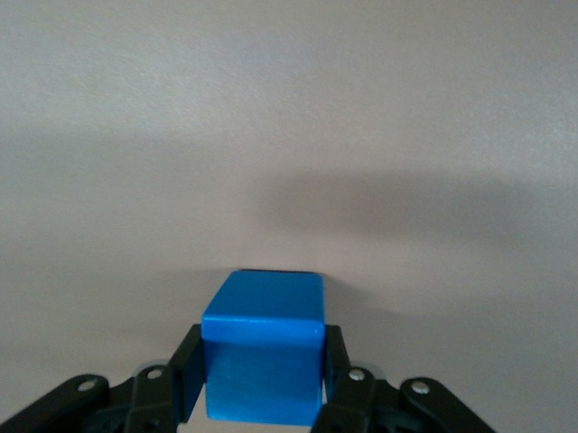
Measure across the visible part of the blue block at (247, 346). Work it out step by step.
Actual span ≈ 4.8 cm
Edge pixels: (203, 345), (322, 349)
Span in the image = √((322 − 203)² + (349 − 345)²) = 119 px
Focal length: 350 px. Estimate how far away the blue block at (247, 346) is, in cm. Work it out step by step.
Depth = focal length × actual span ÷ span in the image = 350 × 4.8 ÷ 119 = 14.1 cm
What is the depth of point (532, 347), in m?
0.18
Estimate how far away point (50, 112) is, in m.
0.18
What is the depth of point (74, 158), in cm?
18.0
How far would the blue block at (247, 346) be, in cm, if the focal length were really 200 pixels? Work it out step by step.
Depth = focal length × actual span ÷ span in the image = 200 × 4.8 ÷ 119 = 8.1 cm
